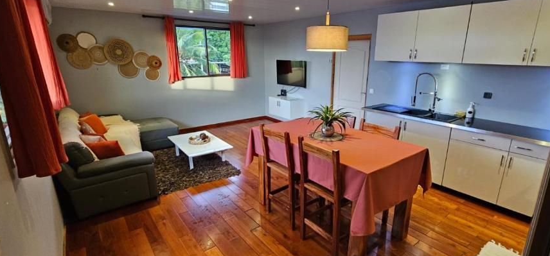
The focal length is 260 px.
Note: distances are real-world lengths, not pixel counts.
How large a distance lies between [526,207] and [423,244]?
1.26 meters

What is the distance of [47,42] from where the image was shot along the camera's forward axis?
3214mm

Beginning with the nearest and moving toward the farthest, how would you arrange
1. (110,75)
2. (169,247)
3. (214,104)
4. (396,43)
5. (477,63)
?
1. (169,247)
2. (477,63)
3. (396,43)
4. (110,75)
5. (214,104)

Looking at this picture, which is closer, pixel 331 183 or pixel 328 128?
pixel 331 183

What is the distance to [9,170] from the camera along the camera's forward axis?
4.04 feet

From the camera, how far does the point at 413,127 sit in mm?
3359

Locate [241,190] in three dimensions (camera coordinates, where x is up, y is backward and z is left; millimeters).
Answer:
(-797, -3381, 416)

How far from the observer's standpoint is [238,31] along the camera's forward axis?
6.09 metres

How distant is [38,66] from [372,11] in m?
4.17

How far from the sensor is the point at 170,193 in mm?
3367

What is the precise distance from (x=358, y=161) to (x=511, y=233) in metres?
1.90

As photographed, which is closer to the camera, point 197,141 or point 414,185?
point 414,185

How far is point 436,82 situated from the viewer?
11.5 ft

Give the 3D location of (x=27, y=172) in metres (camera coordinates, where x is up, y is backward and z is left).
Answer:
(-0.19, -1.22, 1.07)

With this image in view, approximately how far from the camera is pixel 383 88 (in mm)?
4173

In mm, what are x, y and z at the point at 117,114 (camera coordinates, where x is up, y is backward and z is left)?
(256, -5229, 2973)

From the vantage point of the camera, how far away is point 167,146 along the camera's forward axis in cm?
503

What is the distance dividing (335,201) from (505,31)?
8.40ft

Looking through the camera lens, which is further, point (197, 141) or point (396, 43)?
point (197, 141)

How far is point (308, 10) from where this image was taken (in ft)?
14.4

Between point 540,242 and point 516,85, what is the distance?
2.93 meters

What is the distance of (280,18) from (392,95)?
9.16 feet

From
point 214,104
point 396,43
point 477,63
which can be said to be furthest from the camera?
point 214,104
